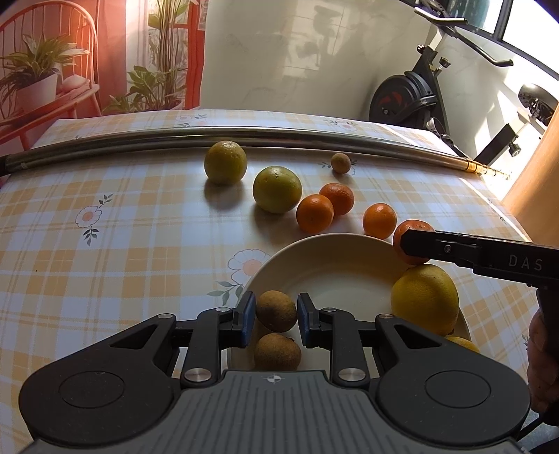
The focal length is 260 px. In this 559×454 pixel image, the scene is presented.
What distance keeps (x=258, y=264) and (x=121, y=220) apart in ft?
0.457

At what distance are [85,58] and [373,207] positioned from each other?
34.41 inches

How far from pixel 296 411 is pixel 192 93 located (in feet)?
3.933

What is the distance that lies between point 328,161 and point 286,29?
115.3cm

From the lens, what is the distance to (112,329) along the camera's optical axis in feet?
0.507

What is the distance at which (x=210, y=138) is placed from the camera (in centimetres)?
30.7

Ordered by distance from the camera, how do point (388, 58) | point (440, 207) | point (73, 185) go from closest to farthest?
point (73, 185)
point (440, 207)
point (388, 58)

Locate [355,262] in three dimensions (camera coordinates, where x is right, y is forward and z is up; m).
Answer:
(0.071, 0.218, -0.022)

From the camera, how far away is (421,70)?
0.904m

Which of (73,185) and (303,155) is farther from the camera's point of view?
(303,155)

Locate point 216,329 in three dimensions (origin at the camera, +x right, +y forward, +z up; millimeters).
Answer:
(-20, 86, -33)

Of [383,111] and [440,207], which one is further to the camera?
[383,111]

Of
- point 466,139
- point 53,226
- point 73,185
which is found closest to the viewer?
point 53,226

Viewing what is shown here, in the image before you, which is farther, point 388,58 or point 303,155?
point 388,58

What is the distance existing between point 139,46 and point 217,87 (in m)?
0.587

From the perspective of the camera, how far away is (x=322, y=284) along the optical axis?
0.676 feet

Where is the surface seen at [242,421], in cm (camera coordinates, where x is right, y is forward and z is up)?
(-0.7, 4.5, -3.9)

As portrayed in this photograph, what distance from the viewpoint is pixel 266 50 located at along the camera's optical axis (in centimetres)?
108.7

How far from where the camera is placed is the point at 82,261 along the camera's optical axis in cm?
18.3

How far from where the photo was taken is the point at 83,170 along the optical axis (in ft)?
0.846

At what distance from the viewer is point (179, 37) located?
2.395ft

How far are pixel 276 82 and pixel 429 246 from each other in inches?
54.54

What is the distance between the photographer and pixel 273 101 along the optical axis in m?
1.333
